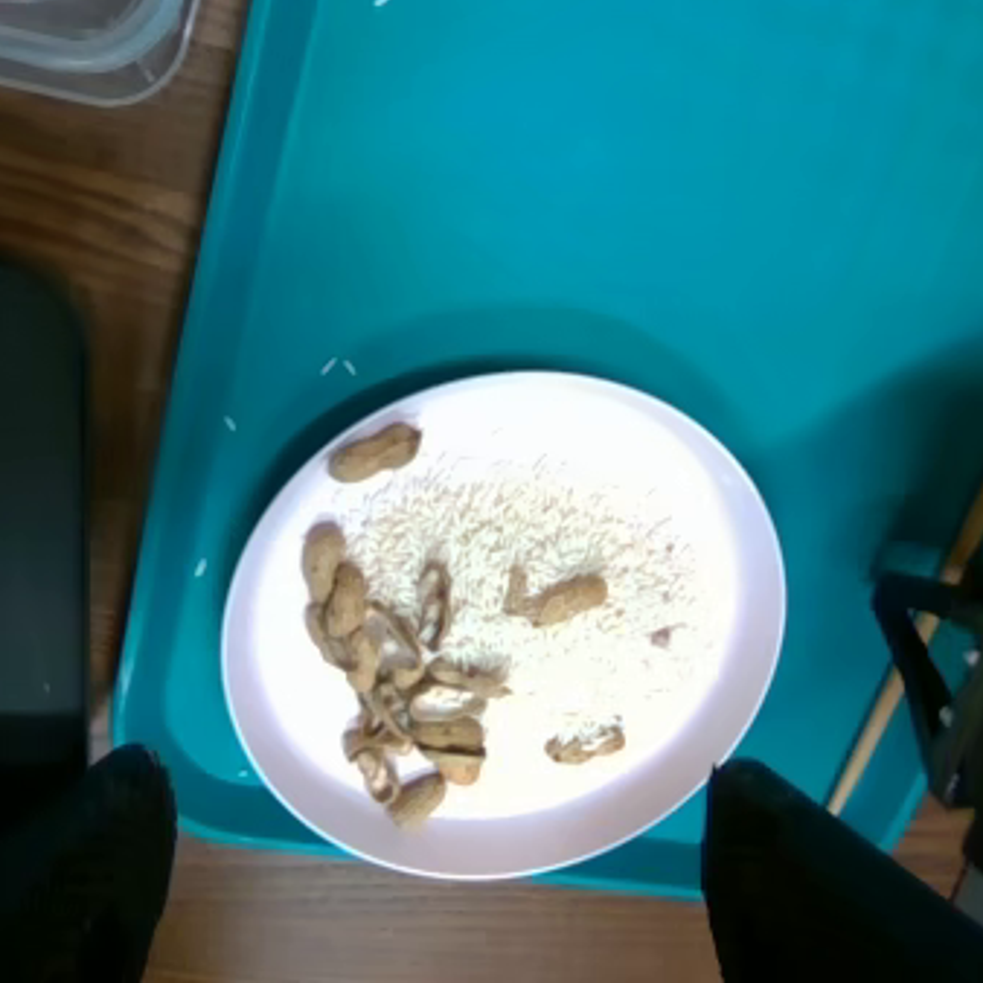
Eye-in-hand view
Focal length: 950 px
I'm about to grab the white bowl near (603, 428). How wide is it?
19.0 cm
